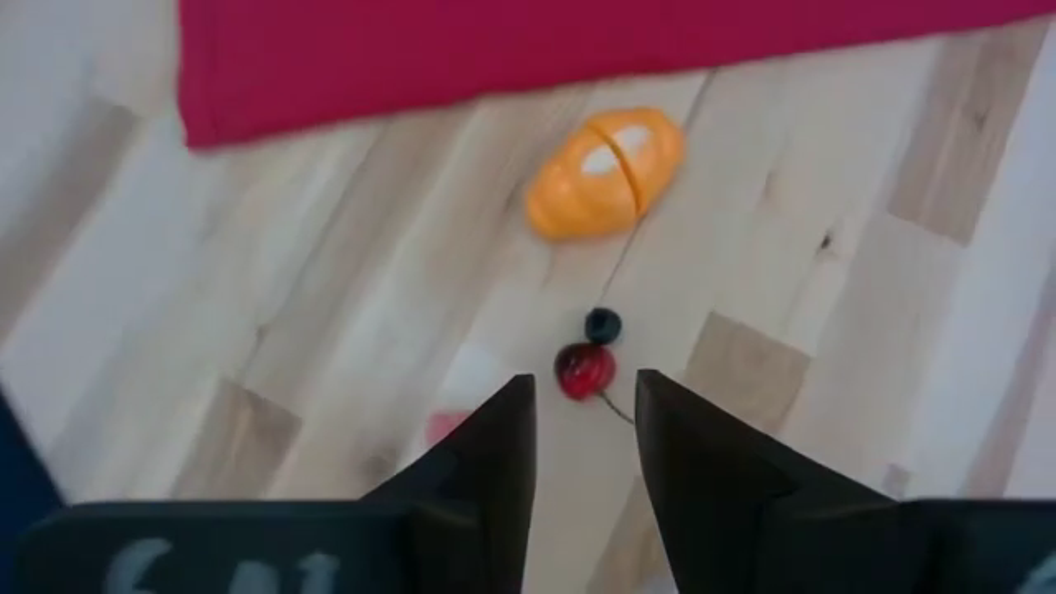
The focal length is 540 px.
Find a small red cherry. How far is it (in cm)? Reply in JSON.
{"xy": [584, 363], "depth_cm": 20.2}
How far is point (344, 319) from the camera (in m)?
0.224
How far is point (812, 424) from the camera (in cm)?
21.4
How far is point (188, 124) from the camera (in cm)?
23.1
